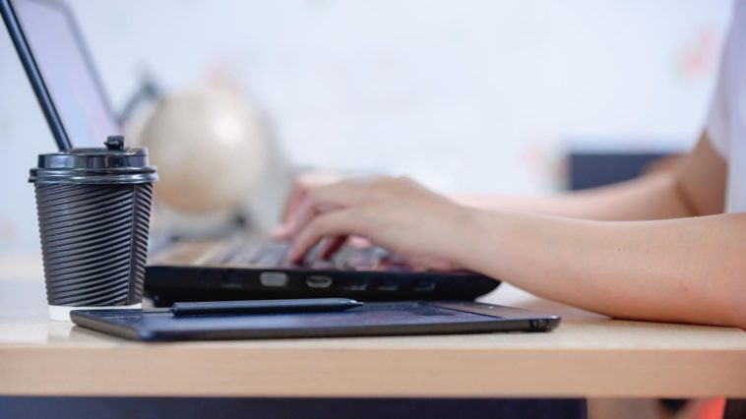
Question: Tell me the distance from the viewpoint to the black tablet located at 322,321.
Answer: roughly 84.8 centimeters

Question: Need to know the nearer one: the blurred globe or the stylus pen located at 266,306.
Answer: the stylus pen

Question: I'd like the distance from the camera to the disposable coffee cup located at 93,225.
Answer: roughly 89.3 centimeters

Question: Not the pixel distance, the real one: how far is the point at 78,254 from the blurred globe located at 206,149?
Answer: roughly 95.1 centimeters

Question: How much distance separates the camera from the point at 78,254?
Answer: roughly 89.5 centimeters

